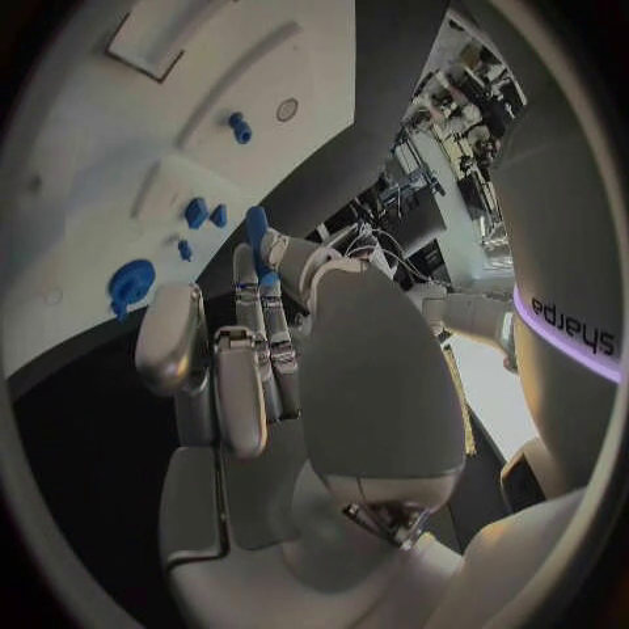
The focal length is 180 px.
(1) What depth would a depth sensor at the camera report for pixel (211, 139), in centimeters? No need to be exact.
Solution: roughly 10 cm
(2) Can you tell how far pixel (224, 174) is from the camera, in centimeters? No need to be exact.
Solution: roughly 15 cm
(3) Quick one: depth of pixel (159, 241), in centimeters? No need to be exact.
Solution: roughly 15 cm
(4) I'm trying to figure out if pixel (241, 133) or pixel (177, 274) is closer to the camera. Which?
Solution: pixel (241, 133)
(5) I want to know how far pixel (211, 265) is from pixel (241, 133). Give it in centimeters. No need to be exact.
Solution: roughly 26 cm
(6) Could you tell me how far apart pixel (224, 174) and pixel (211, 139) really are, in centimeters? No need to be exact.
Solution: roughly 5 cm
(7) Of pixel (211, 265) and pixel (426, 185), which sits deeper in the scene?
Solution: pixel (426, 185)
